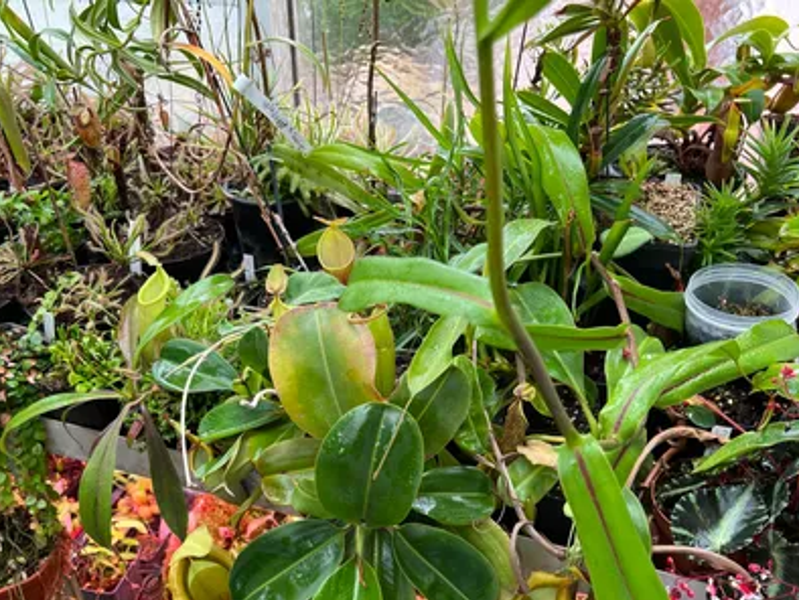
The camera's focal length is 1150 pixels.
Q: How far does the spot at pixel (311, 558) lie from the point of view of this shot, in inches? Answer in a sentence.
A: The spot at pixel (311, 558) appears at a camera distance of 37.7 inches.
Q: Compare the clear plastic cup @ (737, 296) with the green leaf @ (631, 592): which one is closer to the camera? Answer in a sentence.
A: Of the two, the clear plastic cup @ (737, 296) and the green leaf @ (631, 592), the one nearest the camera is the green leaf.
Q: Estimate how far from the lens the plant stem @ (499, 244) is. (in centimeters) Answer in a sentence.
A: Measured from the camera, the plant stem @ (499, 244) is 71.0 centimeters away.
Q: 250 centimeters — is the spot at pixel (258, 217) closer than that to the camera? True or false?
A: True
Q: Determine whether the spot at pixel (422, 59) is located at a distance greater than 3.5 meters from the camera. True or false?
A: False
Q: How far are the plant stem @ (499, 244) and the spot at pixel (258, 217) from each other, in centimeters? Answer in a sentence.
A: The distance of the plant stem @ (499, 244) from the spot at pixel (258, 217) is about 71.8 centimeters.
